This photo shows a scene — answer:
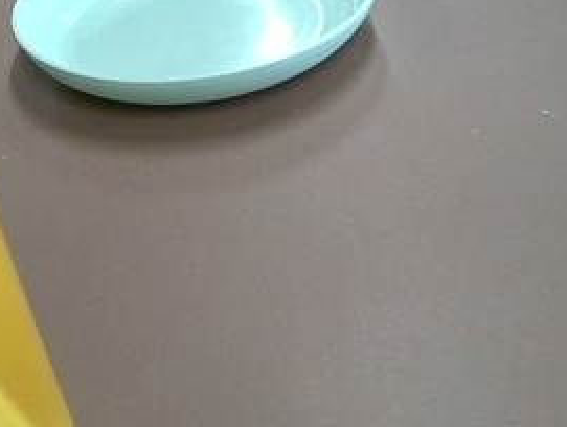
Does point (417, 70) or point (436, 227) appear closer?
point (436, 227)

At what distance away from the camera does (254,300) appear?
29.1 centimetres

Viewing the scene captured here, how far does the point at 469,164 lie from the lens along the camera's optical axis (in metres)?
0.34

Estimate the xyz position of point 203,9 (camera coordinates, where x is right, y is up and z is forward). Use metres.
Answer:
(-0.045, 0.115, 0.447)

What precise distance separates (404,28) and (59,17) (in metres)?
0.19

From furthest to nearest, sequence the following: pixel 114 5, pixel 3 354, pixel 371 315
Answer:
pixel 114 5 > pixel 371 315 > pixel 3 354

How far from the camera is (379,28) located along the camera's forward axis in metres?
0.43

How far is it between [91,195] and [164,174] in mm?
33

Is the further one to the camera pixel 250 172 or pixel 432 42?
pixel 432 42

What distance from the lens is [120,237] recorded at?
12.58 inches

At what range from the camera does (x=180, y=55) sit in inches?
16.03

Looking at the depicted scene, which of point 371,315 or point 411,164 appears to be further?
point 411,164

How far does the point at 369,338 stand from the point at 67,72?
18.9cm

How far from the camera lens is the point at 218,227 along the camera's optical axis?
321mm

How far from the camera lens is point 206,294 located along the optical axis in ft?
0.97

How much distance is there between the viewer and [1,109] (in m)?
0.40

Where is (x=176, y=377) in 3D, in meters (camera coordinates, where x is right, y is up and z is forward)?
(-0.035, -0.054, 0.267)

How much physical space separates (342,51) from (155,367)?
0.21 metres

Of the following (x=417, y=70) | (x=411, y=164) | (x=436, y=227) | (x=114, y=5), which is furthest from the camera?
(x=114, y=5)

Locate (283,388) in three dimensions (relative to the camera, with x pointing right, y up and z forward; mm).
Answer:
(-1, -55, 263)

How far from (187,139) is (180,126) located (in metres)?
0.01

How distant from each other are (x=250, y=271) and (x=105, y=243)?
2.37 inches

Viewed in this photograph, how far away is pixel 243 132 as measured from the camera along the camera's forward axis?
14.49 inches
